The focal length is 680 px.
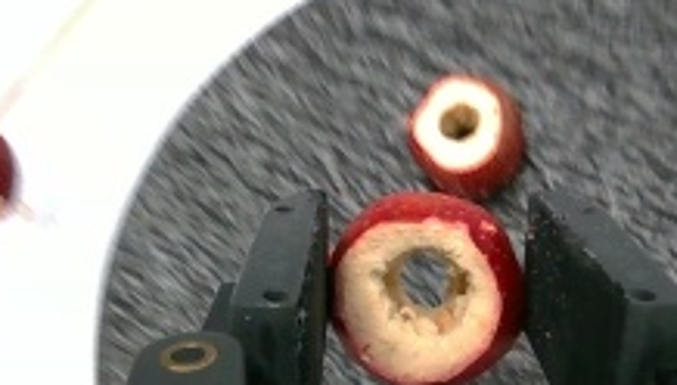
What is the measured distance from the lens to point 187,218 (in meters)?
0.20

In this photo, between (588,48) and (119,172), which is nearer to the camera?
(588,48)

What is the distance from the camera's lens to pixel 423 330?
0.08 meters

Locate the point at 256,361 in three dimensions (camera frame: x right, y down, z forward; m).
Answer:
(-0.009, 0.018, 0.072)

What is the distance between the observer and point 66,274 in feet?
0.76

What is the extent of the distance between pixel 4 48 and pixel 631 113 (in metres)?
0.25

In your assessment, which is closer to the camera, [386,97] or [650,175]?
[650,175]

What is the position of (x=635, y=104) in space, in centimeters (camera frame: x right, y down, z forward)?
(7.8, -2.3, 17.3)

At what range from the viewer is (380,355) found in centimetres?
8.3

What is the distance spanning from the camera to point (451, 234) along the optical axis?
0.08 metres

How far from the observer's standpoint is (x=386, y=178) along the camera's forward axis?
0.19 meters

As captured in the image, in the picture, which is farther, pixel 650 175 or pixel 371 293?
pixel 650 175

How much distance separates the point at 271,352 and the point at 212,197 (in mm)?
136

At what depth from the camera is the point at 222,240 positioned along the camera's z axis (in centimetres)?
19.9

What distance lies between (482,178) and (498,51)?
0.04 m

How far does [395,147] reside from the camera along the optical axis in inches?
7.71

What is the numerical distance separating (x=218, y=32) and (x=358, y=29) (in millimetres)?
68
